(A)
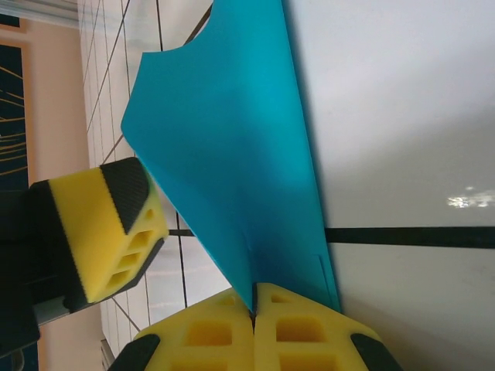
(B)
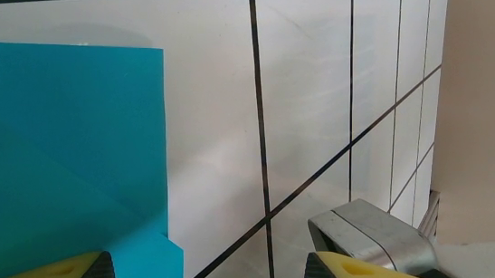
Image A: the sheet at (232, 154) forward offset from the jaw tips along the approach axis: 24 mm
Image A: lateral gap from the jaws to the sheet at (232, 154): 7 mm to the left
